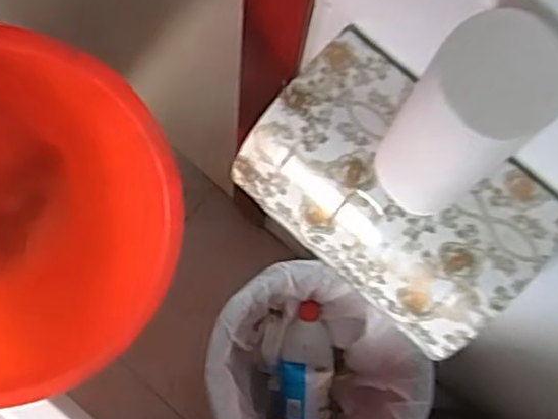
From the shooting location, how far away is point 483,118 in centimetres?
34.6

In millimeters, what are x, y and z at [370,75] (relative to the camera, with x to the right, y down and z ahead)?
(61, -90, 494)

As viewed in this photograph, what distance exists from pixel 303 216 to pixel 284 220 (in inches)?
0.86

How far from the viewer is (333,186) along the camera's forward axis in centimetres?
48.2

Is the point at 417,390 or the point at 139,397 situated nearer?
the point at 417,390

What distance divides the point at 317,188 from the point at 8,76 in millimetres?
323

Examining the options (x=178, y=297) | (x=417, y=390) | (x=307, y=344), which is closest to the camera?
(x=417, y=390)

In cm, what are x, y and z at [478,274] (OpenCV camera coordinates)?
(12.7, 4.2, 46.3)

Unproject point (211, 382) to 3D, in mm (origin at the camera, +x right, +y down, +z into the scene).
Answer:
(-78, 201, 801)

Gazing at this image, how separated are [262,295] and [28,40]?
484mm

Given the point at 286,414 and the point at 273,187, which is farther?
the point at 286,414

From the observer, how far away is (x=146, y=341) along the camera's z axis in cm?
105.9

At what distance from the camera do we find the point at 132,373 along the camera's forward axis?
3.416ft

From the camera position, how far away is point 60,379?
0.493 m

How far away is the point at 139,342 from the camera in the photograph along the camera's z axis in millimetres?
1060

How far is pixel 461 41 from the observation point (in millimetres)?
354

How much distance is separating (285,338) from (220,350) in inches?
6.18

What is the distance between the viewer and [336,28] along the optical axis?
516 mm

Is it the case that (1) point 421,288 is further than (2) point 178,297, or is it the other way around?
(2) point 178,297

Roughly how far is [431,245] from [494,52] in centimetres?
15.3

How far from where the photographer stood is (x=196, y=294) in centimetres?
108.5

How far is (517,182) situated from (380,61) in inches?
4.80

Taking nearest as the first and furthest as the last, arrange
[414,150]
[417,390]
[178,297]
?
[414,150] < [417,390] < [178,297]
